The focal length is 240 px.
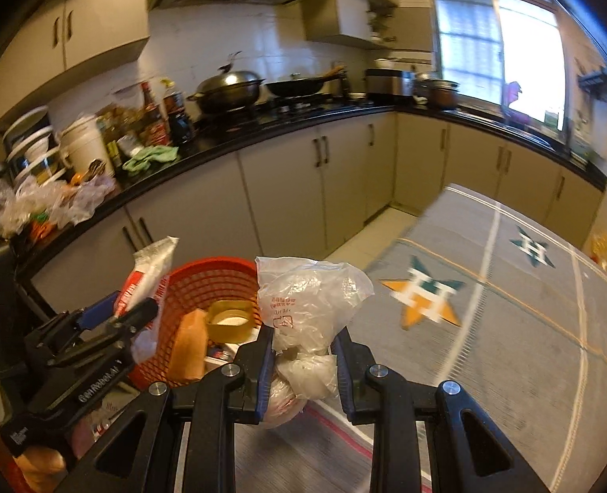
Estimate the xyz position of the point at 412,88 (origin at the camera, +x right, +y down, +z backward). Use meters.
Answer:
(0.732, -1.078, -1.255)

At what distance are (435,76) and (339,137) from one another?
1.187 m

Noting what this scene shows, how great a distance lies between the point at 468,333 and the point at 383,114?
1385 mm

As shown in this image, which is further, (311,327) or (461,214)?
(461,214)

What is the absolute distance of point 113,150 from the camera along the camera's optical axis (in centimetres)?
60.8

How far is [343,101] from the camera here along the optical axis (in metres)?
1.327

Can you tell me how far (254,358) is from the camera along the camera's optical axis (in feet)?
0.256

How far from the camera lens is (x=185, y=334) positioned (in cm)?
29.6

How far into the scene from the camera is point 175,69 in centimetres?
81.4

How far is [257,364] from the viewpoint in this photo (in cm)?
7.5

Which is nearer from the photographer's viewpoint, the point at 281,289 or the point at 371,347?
the point at 281,289

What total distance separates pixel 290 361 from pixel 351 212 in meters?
1.356

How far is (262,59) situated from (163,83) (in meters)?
0.766

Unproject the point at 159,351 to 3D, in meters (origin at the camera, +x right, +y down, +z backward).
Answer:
(-0.203, 0.144, -0.273)

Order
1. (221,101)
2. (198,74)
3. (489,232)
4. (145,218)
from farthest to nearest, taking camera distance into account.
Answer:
(198,74)
(221,101)
(145,218)
(489,232)

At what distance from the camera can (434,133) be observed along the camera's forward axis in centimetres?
121.7

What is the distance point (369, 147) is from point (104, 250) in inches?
52.06

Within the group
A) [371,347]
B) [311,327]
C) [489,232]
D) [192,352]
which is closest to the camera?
[311,327]

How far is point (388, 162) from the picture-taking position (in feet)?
4.793

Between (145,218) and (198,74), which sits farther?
(198,74)

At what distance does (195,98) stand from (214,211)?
50.6 cm

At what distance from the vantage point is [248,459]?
13.1cm

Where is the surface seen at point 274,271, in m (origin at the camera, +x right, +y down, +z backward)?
(-0.014, 0.012, -0.115)
